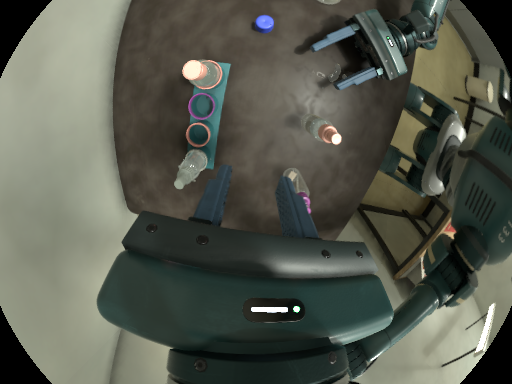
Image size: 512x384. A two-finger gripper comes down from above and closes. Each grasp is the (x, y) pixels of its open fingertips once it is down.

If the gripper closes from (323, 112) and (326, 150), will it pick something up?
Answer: Yes

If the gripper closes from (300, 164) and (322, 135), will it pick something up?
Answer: No

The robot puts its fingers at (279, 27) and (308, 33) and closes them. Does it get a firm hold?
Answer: No

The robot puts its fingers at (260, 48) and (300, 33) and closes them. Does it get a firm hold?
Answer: No

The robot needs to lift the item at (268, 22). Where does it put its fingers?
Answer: [[248, 24], [279, 28]]

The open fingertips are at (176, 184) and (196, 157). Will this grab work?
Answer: Yes

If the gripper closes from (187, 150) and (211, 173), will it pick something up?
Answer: No

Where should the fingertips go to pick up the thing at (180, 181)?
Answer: [[174, 169], [199, 174]]

